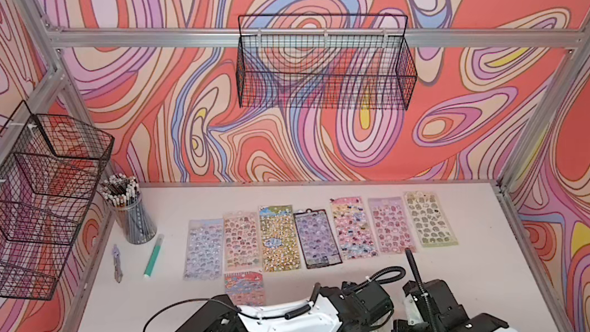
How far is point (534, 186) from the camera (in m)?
1.137
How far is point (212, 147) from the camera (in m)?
1.172
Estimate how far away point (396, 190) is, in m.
1.192
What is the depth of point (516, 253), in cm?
107.7
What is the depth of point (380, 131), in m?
1.136
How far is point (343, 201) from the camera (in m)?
1.189
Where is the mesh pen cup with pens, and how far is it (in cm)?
(120, 191), 99.4 cm
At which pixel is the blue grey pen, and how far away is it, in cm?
(116, 253), 105.7 cm
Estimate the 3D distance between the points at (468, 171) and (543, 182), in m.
0.212
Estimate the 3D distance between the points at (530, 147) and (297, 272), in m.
0.744
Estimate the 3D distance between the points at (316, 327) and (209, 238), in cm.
57.7
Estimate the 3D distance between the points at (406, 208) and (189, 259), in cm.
61.8
